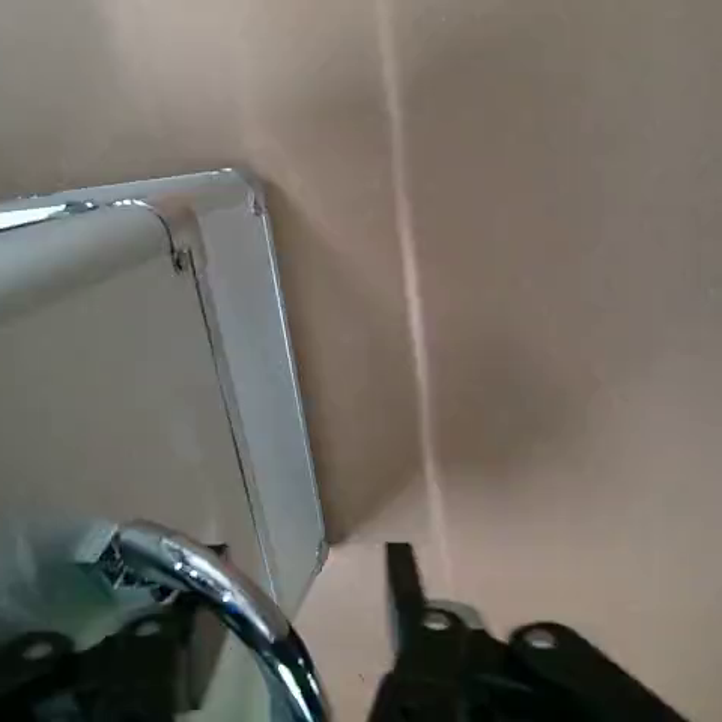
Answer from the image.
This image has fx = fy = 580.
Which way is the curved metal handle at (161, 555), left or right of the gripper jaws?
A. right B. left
B
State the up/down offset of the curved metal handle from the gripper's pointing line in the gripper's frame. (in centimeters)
Up 1.2 cm.
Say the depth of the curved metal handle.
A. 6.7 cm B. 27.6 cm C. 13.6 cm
C
